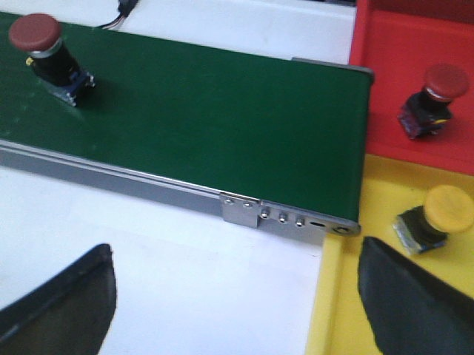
### Someone sees this photo directly on a screen. Which half, right or left, should they look at to find the red-capped button at (448, 81)?
right

### Would turning the camera left swing it away from or toward the yellow tray at (395, 185)?
away from

### If the items were numbered upward starting from the bottom of the picture, which of the yellow-capped button at (448, 207) or the red-capped button at (448, 81) gets the larger number?
the red-capped button

